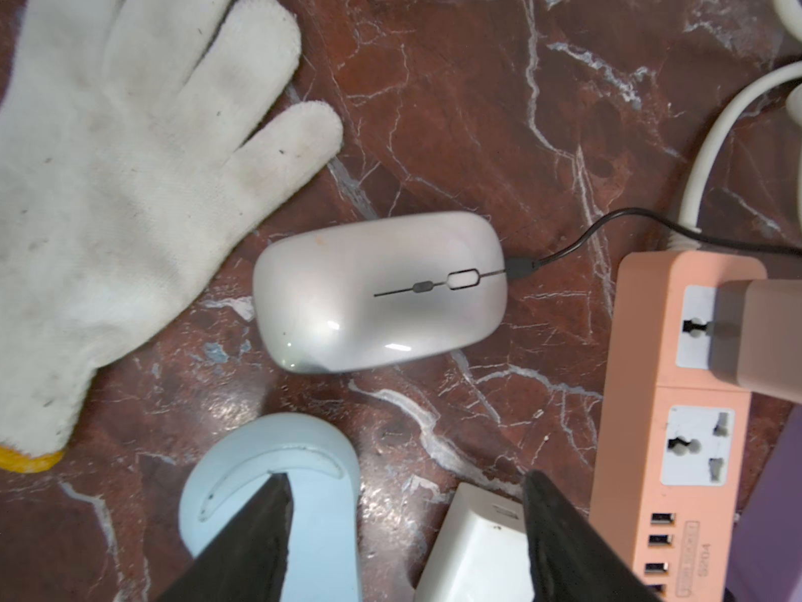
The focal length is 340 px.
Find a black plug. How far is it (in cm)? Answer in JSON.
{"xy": [520, 269], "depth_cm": 16.2}
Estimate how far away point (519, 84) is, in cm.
16.3
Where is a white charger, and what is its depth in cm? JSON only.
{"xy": [476, 546], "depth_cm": 14.7}
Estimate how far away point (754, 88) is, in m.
0.170
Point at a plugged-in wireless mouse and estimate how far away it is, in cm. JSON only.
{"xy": [377, 291], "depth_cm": 13.6}
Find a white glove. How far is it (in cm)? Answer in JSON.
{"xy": [83, 205], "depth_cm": 13.4}
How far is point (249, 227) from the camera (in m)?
0.148
